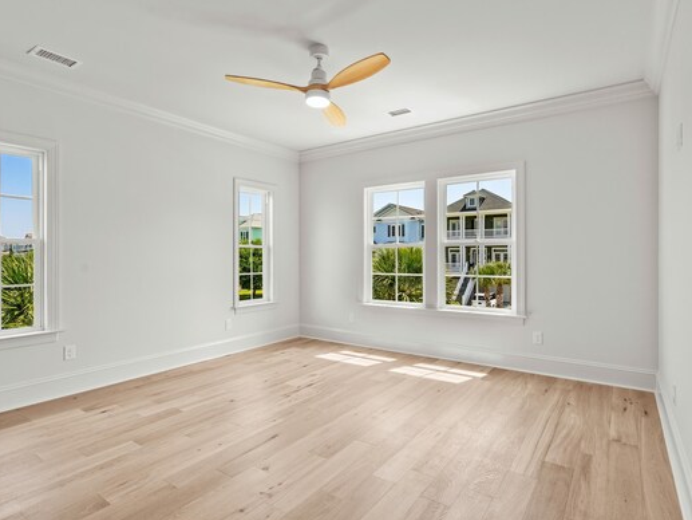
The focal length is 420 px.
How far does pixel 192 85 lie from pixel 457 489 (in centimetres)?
374

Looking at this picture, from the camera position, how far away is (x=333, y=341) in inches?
231

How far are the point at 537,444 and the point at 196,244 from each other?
3.92 metres

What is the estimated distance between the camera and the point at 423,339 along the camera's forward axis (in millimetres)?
5082

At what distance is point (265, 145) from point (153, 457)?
162 inches

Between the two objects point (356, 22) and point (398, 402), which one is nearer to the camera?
point (356, 22)

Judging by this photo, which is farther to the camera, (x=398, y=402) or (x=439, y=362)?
(x=439, y=362)

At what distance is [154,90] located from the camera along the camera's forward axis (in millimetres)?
3868

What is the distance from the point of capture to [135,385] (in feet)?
13.2

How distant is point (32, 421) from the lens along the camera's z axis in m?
3.18

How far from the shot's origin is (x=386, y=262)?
5578 mm

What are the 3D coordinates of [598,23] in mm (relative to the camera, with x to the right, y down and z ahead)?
(1696, -1585, 2740)

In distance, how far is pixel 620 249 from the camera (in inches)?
151

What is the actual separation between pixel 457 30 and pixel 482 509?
2.90 metres

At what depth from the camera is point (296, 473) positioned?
7.84 ft

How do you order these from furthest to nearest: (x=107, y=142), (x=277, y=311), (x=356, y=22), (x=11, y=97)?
(x=277, y=311), (x=107, y=142), (x=11, y=97), (x=356, y=22)

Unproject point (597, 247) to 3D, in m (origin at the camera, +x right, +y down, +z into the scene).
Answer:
(2.41, -0.12, 3.95)

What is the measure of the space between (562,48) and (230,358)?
4.51 meters

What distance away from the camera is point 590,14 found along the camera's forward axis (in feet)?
8.65

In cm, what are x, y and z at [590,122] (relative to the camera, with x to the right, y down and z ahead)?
(236, -133, 396)

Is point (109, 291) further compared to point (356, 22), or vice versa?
point (109, 291)

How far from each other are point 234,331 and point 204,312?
0.53m

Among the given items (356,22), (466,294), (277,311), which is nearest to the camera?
(356,22)
